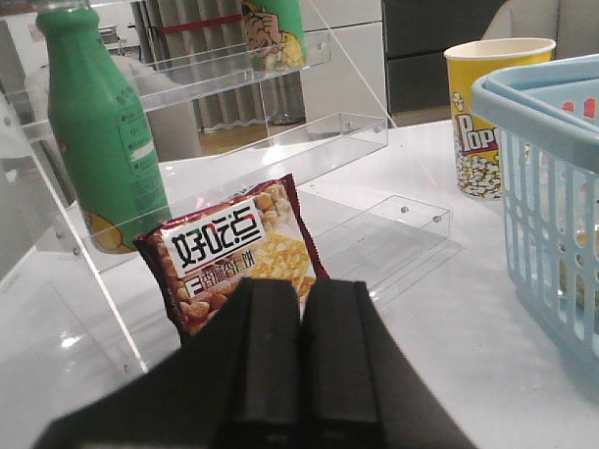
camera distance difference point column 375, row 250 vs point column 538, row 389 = 0.195 m
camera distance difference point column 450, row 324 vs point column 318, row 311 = 0.311 m
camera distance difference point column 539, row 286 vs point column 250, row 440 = 0.302 m
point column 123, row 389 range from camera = 0.071 m
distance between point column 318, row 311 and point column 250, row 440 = 0.031 m
